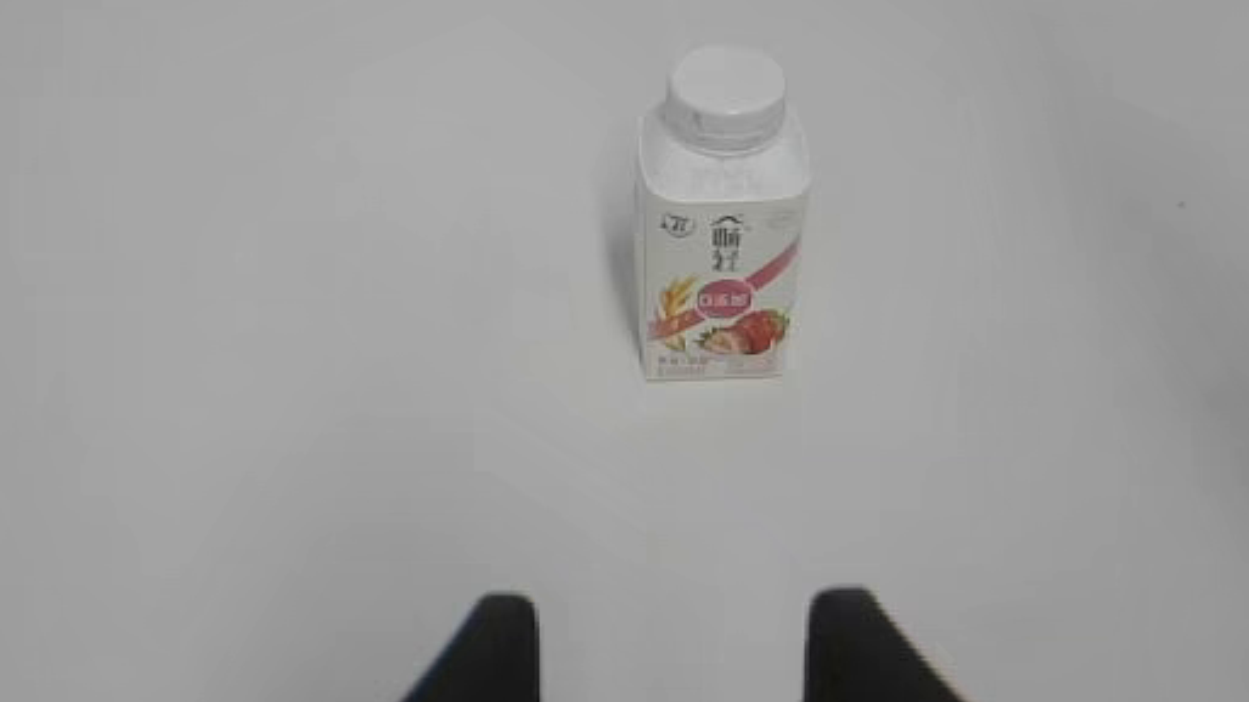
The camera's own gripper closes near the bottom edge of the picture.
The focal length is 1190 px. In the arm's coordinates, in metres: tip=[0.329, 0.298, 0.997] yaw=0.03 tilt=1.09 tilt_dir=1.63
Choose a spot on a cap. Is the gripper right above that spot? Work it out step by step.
Cap: at (727, 91)
Going straight down, the gripper lands: below the image
Error right in the image ~ 0.015 m
Error up in the image ~ 0.244 m
Image right, in the arm's axes = (cos(yaw), sin(yaw)) = (cos(0.03), sin(0.03)) = (1.000, 0.030)
Image up, in the arm's axes = (-sin(yaw), cos(yaw)) = (-0.030, 1.000)
Move = error right * image right + error up * image up = 0.015 * (1.000, 0.030) + 0.244 * (-0.030, 1.000) = (0.008, 0.244) m
Goal = tip + move = (0.329, 0.298) + (0.008, 0.244) = (0.337, 0.542) m
Length of the move = sqrt(0.008**2 + 0.244**2) = 0.244 m
Lined up (within 0.02 m)? 0.244 >= 0.02, so no
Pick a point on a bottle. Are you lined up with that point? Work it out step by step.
Bottle: at (722, 236)
Going straight down, the gripper lands: below the image
Error right in the image ~ 0.013 m
Error up in the image ~ 0.227 m
Image right, in the arm's axes = (cos(yaw), sin(yaw)) = (cos(0.03), sin(0.03)) = (1.000, 0.030)
Image up, in the arm's axes = (-sin(yaw), cos(yaw)) = (-0.030, 1.000)
Move = error right * image right + error up * image up = 0.013 * (1.000, 0.030) + 0.227 * (-0.030, 1.000) = (0.006, 0.227) m
Goal = tip + move = (0.329, 0.298) + (0.006, 0.227) = (0.335, 0.525) m
Length of the move = sqrt(0.006**2 + 0.227**2) = 0.227 m
Lined up (within 0.02 m)? 0.227 >= 0.02, so no
